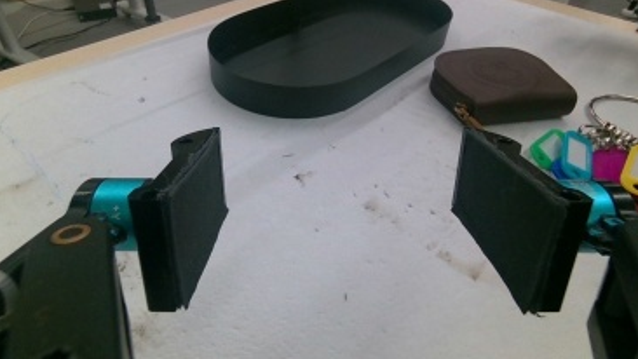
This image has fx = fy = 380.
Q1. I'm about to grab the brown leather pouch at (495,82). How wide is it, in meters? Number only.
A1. 0.112

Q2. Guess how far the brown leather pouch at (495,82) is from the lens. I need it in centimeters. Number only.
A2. 31.3

